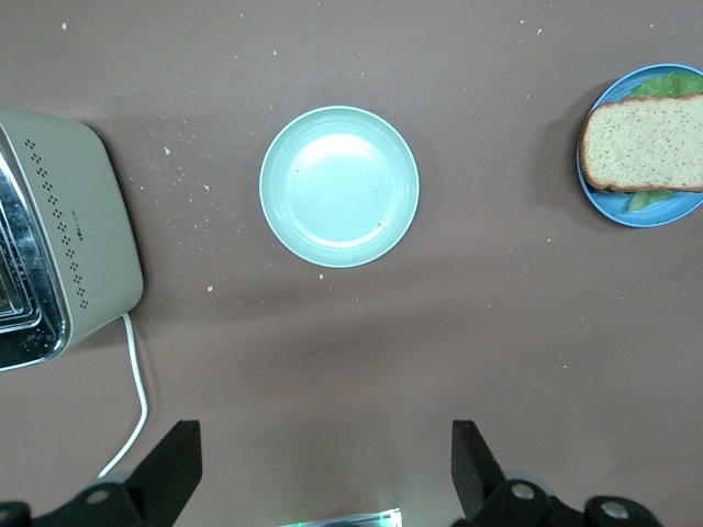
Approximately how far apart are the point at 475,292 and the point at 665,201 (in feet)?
0.908

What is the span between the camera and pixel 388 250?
0.570 m

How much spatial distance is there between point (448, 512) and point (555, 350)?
0.306m

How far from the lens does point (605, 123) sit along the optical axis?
0.506 meters

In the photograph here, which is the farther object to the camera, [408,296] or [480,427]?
[480,427]

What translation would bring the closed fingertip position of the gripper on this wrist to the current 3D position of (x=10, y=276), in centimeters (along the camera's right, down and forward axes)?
(-30.0, -5.5, 21.6)

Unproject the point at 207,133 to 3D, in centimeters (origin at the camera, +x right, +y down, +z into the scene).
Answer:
(-18.5, -16.9, 53.1)

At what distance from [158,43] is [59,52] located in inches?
4.64

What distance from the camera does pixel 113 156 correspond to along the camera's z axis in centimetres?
53.2

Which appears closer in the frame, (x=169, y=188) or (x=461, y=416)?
(x=169, y=188)

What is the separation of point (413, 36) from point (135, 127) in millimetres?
361

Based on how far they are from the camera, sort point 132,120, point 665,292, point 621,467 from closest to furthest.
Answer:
1. point 132,120
2. point 665,292
3. point 621,467

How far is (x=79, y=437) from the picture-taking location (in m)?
0.615

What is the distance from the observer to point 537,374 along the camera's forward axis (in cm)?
62.0

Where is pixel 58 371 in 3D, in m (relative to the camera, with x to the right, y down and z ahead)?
(-0.416, 0.146, 0.592)

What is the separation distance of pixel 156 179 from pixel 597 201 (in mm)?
571

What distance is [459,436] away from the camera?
140 mm

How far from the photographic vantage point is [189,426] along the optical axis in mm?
141

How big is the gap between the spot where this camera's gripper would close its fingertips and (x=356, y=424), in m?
0.492

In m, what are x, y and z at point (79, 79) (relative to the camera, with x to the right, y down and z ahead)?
(-0.334, -0.229, 0.512)

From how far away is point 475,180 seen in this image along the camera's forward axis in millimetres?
556

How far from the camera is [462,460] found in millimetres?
132

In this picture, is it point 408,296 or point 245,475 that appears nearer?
point 408,296

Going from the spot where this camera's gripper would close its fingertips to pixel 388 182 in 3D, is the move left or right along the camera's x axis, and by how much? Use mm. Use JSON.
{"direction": "right", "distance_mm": 53}

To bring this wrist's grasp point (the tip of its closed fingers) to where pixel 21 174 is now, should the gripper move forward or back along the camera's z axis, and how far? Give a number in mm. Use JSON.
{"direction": "forward", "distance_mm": 208}

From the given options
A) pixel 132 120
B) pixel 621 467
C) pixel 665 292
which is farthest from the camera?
pixel 621 467

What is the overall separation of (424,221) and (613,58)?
12.22 inches
